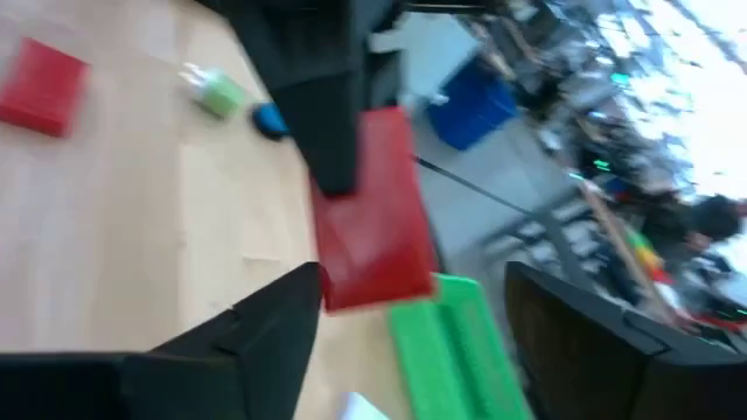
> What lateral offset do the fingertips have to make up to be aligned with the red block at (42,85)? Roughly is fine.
It's 22 cm to the left.
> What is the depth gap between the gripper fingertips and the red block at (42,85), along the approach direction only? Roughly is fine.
It's 15 cm.
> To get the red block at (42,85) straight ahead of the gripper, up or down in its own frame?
You'd move up.
